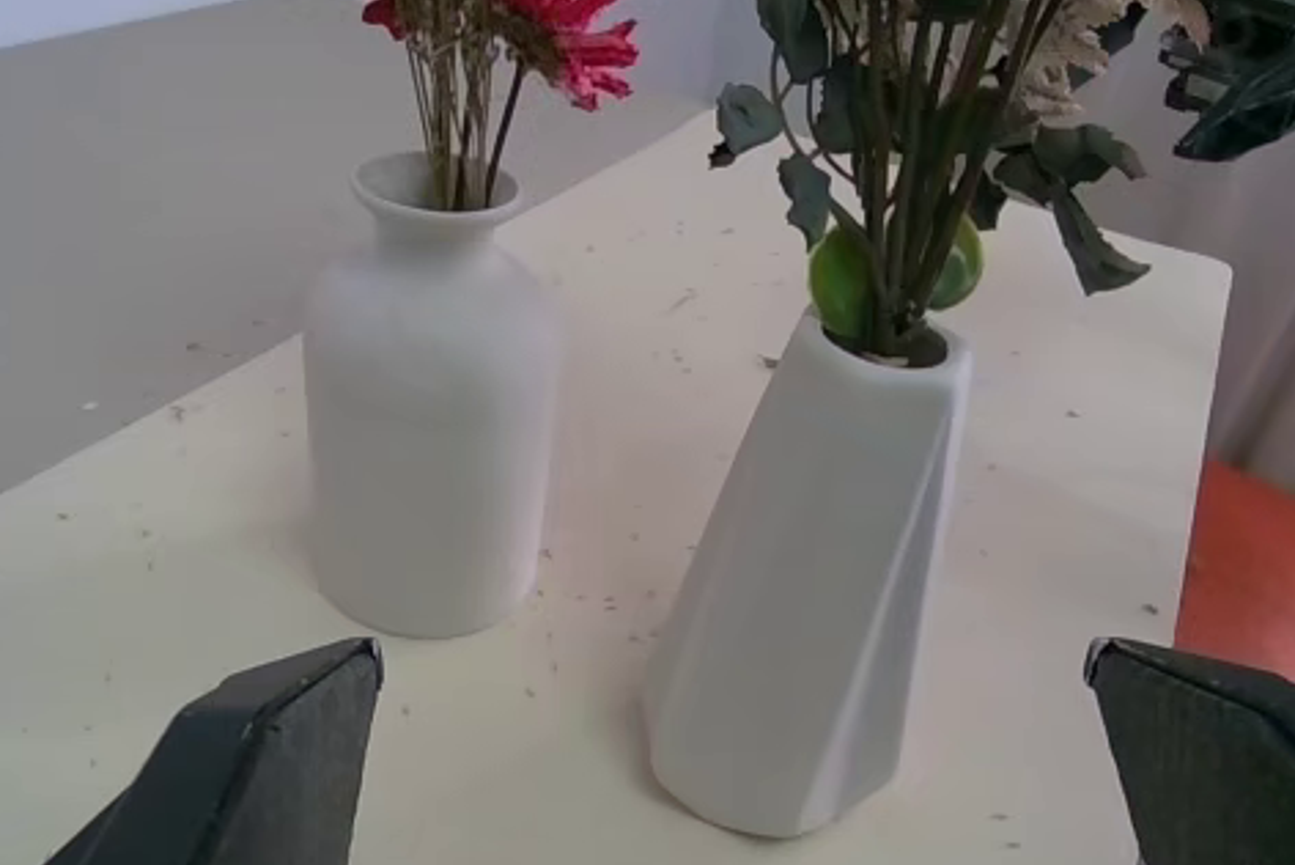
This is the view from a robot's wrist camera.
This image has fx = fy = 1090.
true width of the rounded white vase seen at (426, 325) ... 70 mm
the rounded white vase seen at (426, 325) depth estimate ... 286 mm
